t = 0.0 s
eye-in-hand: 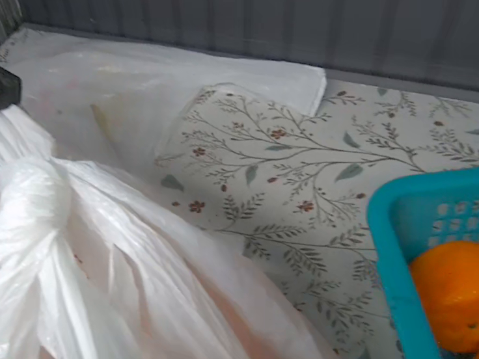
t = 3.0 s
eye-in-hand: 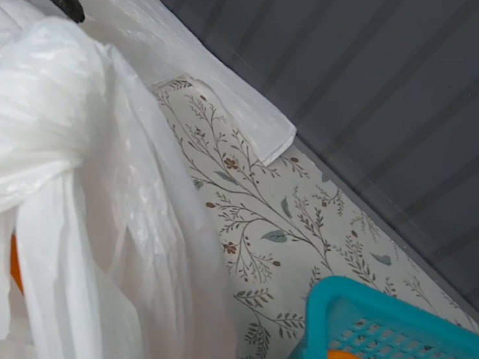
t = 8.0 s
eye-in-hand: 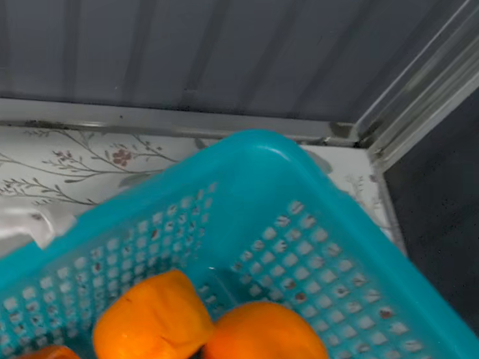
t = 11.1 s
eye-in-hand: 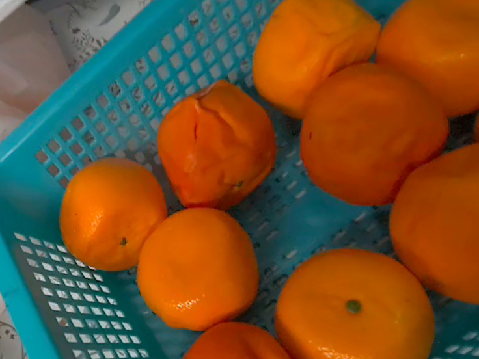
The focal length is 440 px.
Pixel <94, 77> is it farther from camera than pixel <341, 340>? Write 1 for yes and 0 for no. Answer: 1
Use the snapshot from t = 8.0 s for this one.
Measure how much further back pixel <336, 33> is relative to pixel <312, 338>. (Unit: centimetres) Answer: 12.4 cm
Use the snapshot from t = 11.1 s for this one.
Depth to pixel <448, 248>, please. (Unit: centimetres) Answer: 23.7 cm
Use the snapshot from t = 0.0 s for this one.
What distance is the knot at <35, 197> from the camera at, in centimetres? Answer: 18.0 cm
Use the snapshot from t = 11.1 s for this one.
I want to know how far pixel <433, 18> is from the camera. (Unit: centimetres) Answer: 29.6 cm
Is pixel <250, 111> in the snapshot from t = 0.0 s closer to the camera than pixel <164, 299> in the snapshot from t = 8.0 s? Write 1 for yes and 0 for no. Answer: 0
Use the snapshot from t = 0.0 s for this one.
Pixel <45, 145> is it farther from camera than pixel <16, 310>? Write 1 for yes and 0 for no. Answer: 1
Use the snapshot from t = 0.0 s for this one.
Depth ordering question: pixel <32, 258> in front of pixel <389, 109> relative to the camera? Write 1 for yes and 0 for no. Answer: 1
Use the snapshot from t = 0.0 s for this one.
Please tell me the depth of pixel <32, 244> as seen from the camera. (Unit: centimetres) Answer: 17.0 cm
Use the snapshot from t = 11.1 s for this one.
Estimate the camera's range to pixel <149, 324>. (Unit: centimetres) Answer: 29.3 cm
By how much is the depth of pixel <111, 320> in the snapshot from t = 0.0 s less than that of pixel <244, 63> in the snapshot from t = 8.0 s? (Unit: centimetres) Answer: 25.1 cm
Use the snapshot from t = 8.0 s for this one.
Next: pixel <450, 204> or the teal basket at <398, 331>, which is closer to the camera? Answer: the teal basket at <398, 331>
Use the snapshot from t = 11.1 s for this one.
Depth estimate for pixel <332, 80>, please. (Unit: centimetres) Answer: 28.3 cm
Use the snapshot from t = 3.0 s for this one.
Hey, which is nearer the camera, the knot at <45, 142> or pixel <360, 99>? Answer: the knot at <45, 142>
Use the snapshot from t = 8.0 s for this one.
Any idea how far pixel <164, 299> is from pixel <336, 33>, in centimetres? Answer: 26.1 cm
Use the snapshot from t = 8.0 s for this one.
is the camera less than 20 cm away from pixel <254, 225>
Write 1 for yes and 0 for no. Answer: 0
